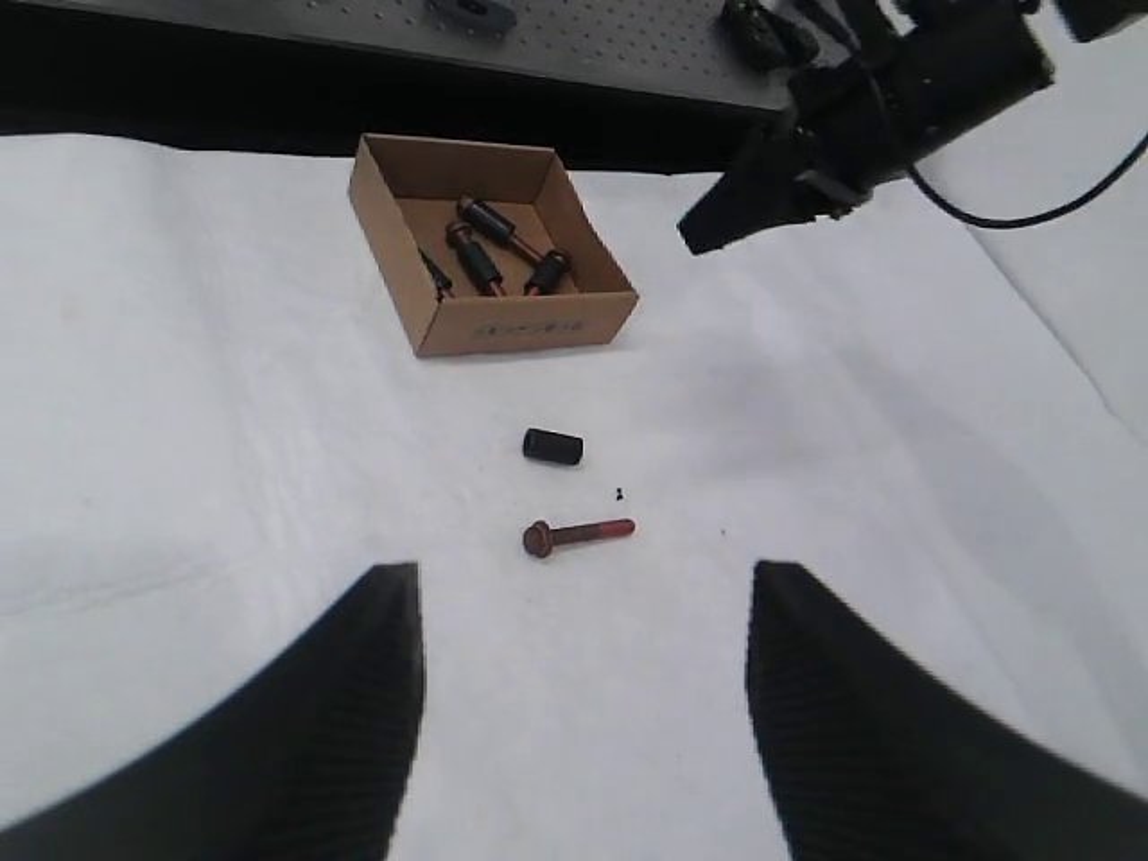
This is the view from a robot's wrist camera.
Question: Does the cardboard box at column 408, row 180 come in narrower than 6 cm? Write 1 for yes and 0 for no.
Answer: 0

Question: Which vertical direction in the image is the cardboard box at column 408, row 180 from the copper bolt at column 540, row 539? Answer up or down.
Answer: up

